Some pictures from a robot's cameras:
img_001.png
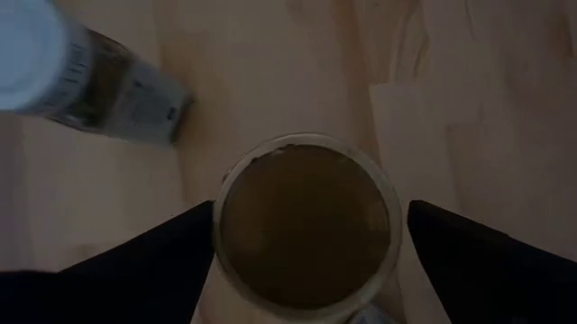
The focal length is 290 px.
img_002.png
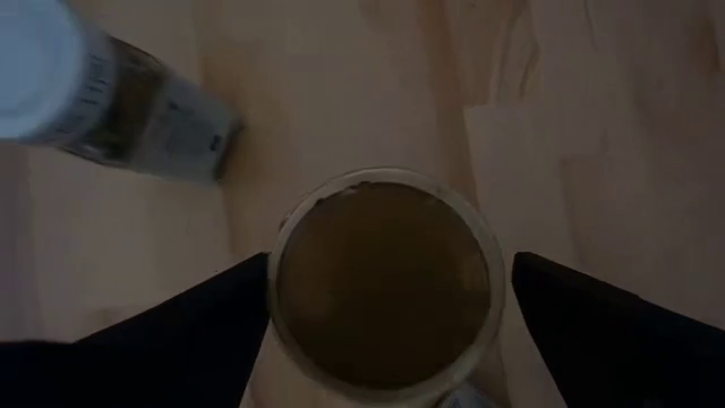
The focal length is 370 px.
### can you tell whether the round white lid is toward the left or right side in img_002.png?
left

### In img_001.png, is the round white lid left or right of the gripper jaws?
left

